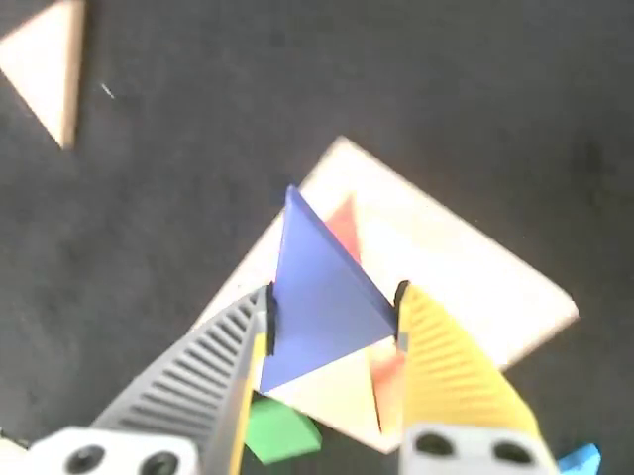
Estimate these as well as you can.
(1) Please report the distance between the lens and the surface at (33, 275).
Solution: Around 0.196 m
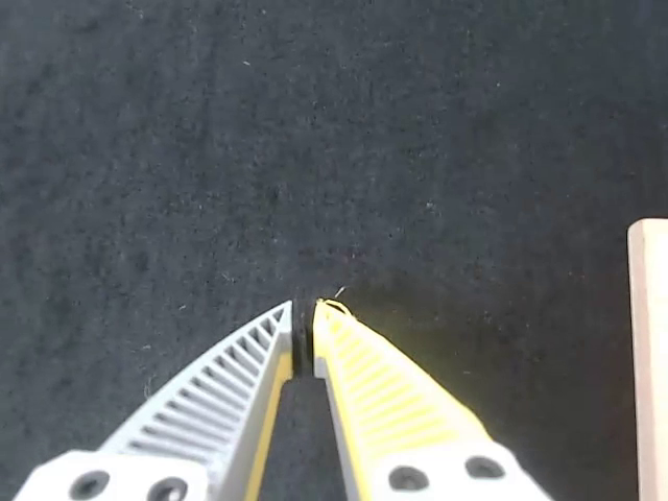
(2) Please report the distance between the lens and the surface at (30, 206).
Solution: Around 0.169 m
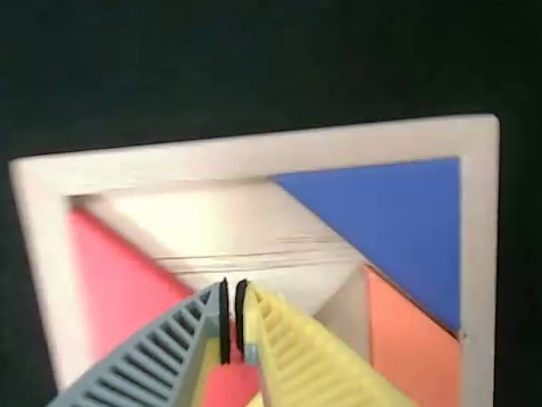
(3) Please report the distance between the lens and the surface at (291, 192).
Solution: Around 0.139 m
